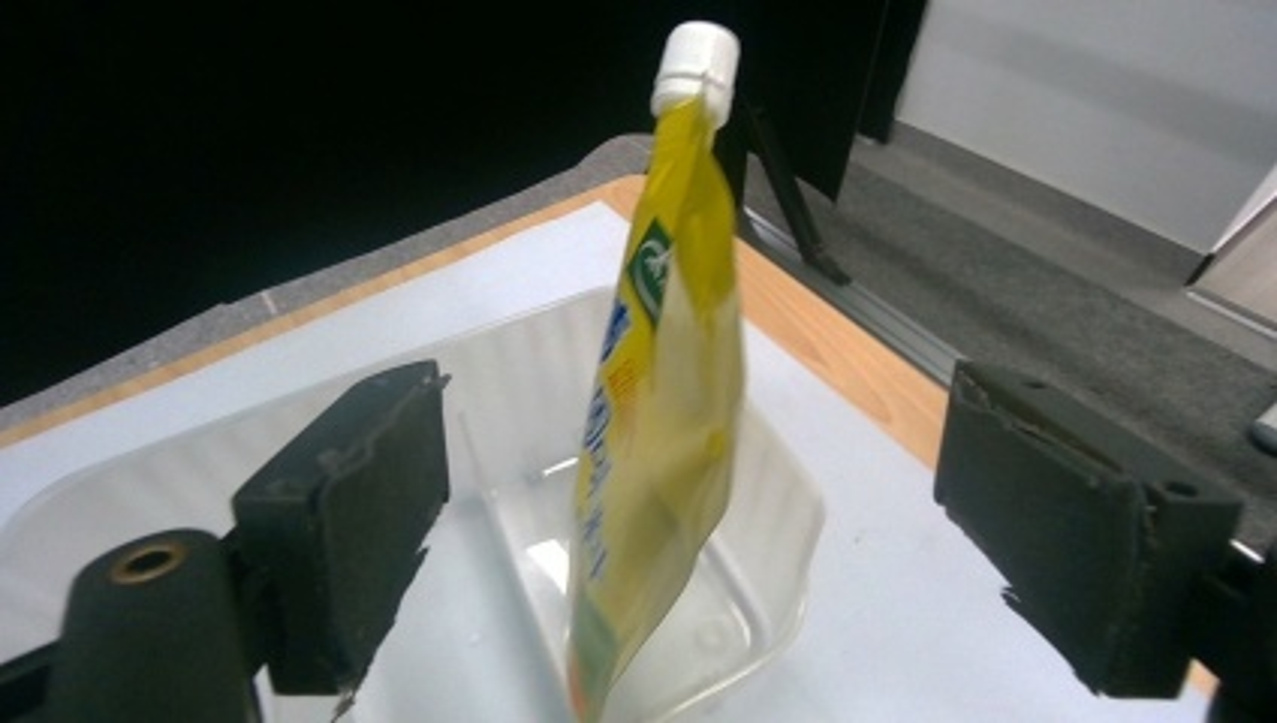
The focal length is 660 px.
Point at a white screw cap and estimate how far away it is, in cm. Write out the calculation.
Location: (703, 46)
Edge pixels: (660, 65), (734, 77)
Span in the image = sqrt((734 - 660)^2 + (77 - 65)^2) = 75 px
Physical span ≈ 2.0 cm
Distance from the camera = focal length * physical span / span in the image = 660 * 2.0 / 75 = 17.6 cm
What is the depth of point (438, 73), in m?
1.148
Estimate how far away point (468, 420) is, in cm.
27.9
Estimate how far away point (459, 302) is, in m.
0.412
